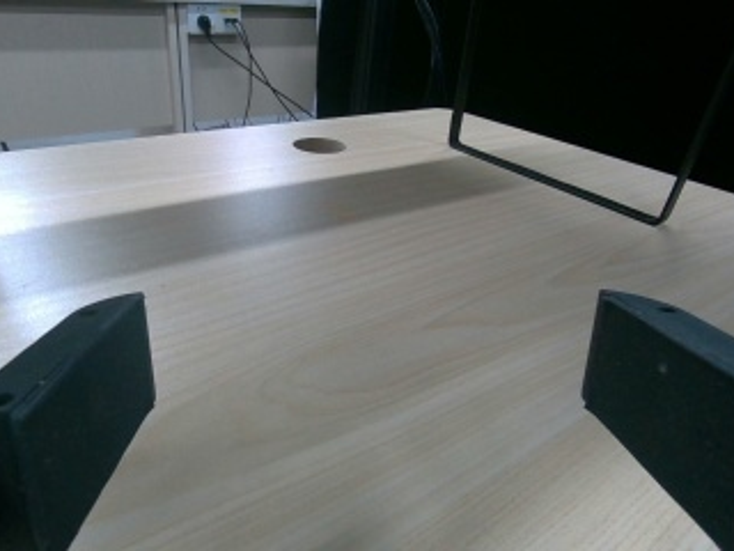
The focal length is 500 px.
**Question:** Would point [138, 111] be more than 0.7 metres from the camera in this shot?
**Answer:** yes

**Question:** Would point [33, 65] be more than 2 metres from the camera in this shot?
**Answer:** no

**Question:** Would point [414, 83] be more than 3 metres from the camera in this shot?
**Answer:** no

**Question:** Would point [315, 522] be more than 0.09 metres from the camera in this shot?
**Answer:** yes

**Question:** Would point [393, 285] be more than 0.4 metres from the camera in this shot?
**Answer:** no

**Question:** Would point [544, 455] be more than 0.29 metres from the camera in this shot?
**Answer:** no

